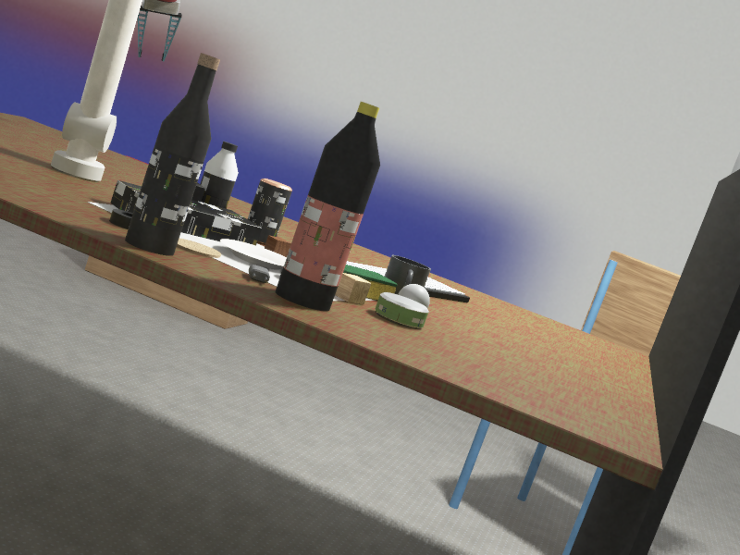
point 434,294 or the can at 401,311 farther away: point 434,294
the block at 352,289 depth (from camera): 1.59 m
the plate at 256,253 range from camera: 1.72 m
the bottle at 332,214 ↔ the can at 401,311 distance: 0.23 m
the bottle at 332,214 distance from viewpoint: 1.41 m
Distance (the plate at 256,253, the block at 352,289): 0.23 m
